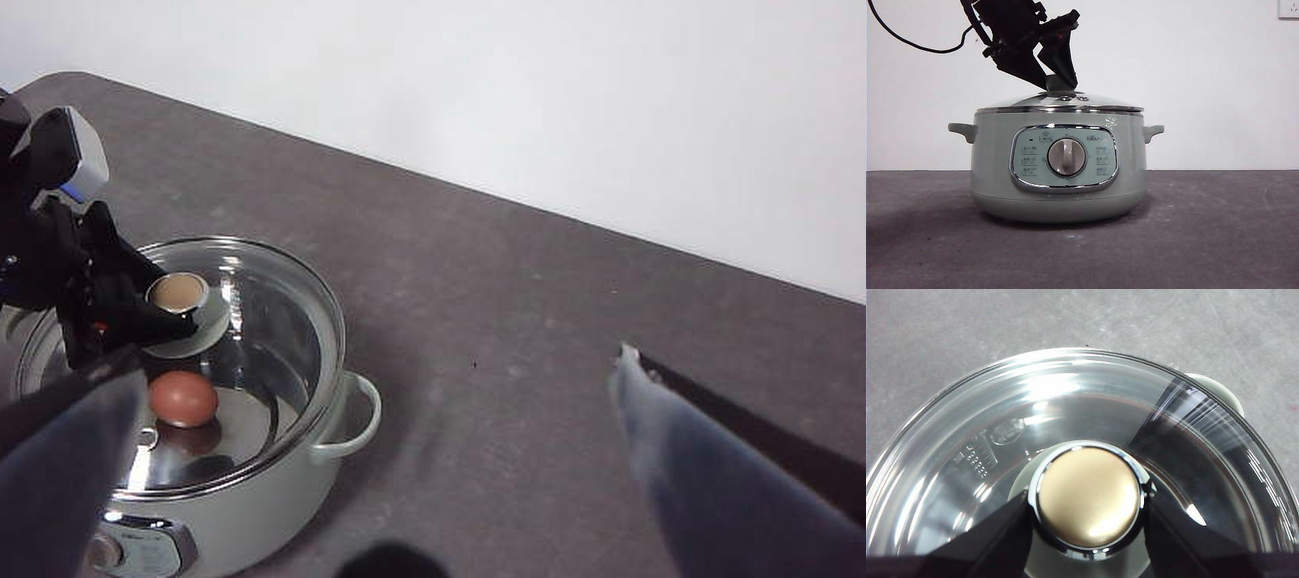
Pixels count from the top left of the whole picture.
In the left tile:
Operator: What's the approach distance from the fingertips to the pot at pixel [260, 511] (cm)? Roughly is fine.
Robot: 26 cm.
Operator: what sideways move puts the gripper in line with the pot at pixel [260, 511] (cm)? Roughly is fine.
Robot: Left 8 cm.
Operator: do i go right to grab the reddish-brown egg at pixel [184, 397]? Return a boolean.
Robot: False
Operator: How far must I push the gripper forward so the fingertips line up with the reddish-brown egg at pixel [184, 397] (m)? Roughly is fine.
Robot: 0.34 m.
